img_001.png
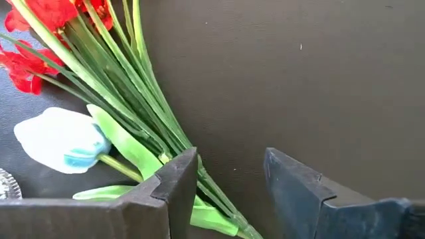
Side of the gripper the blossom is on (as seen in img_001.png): left
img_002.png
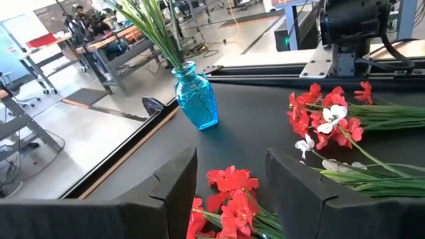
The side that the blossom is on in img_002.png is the right.
